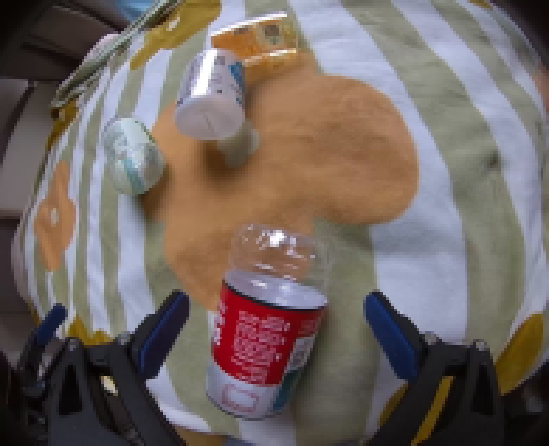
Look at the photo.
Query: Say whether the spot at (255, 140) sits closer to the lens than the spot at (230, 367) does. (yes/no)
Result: no
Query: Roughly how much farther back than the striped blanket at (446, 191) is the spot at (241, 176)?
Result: 0.060 m
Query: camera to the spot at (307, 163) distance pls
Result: 0.145 m
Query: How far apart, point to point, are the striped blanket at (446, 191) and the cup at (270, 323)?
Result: 0.140 m
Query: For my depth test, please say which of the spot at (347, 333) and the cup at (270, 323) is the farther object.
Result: the spot at (347, 333)
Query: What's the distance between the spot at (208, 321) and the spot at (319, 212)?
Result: 0.133 m
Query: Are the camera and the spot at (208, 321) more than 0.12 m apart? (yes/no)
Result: yes
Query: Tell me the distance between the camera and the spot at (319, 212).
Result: 0.141 m
